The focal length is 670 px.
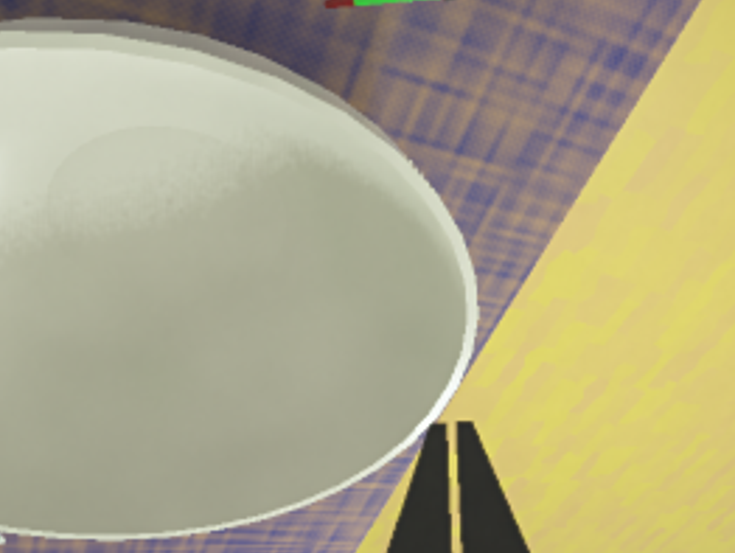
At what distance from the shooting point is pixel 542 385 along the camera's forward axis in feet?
4.381

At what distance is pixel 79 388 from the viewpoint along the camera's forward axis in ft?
0.802

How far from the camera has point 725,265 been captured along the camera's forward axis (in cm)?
115.2

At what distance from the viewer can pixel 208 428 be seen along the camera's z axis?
25.2 cm

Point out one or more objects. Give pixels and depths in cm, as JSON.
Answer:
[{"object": "bowl", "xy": [71, 282], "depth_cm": 23.5}]

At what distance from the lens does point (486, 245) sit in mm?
247

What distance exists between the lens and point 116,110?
0.195 m

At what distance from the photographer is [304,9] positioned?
18.4 cm
